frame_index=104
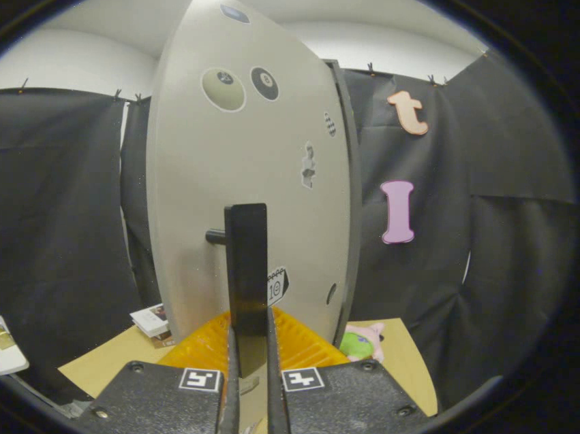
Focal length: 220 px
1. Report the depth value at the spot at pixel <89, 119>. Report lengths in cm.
about 69.6 centimeters
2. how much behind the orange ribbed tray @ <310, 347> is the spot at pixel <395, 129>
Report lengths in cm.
about 76.6 centimeters
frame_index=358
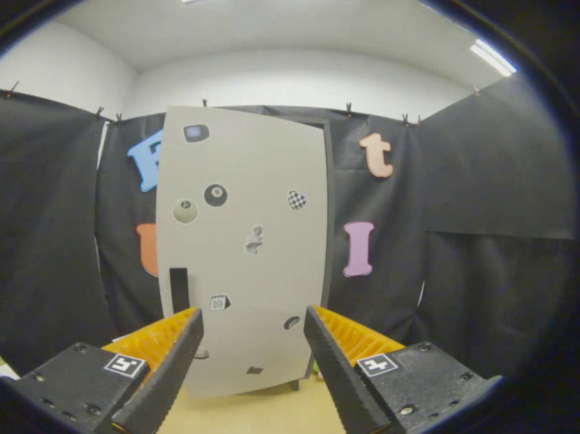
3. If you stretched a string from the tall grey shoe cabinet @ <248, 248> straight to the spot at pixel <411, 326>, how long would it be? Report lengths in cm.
about 126.4 centimeters
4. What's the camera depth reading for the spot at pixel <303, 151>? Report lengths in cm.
about 45.4 centimeters
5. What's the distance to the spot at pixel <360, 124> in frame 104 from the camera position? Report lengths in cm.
about 88.2 centimeters
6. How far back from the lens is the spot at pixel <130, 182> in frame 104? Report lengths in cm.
about 96.4 centimeters
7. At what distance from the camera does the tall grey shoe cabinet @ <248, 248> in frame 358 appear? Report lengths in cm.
about 38.5 centimeters
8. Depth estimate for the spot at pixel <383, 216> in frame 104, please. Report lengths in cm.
about 90.3 centimeters
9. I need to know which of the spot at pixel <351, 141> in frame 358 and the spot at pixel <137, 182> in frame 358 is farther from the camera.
the spot at pixel <351, 141> in frame 358
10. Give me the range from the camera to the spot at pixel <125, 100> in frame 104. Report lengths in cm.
about 88.9 centimeters
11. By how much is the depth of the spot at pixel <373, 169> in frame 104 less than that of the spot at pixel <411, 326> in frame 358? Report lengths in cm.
16.0 centimeters
